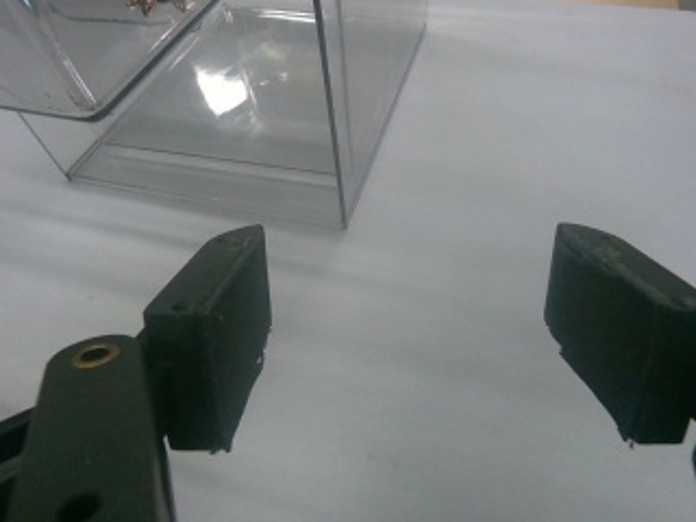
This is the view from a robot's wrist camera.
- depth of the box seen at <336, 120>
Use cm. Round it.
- 17 centimeters
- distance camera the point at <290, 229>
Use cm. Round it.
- 22 centimeters
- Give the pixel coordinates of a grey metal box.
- no grey metal box visible
